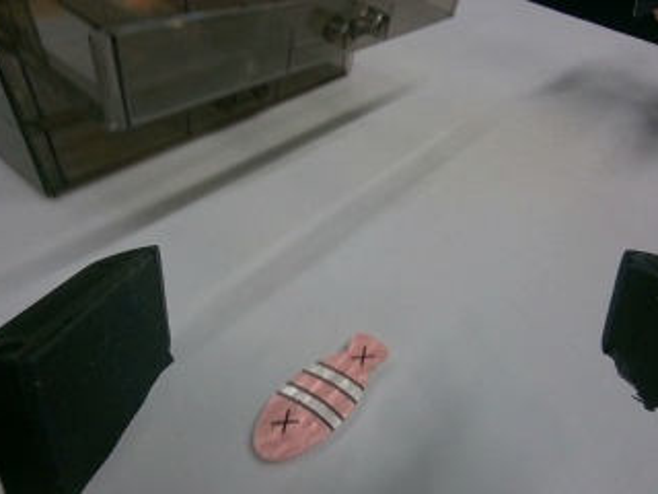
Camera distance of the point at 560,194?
27.1 centimetres
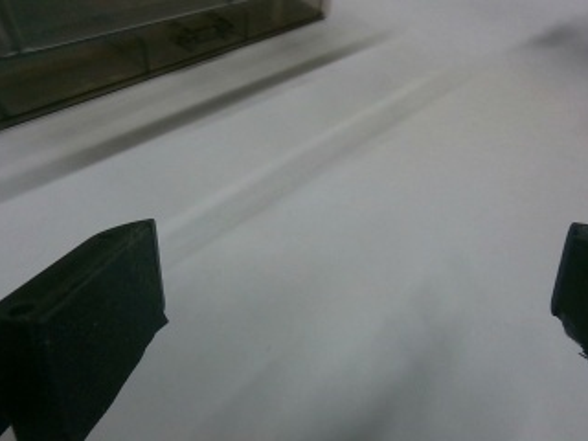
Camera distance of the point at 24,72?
18.3 centimetres
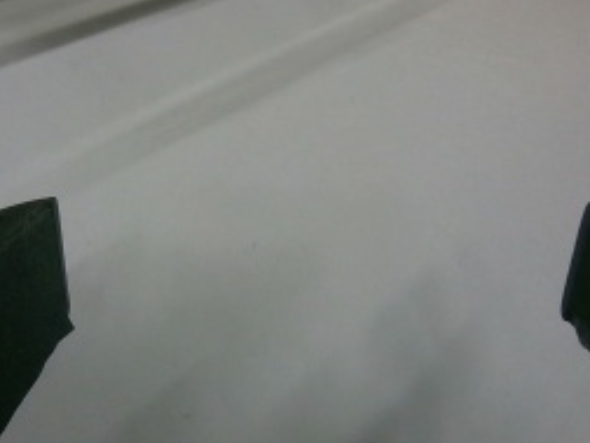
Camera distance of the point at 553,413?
13.7 centimetres
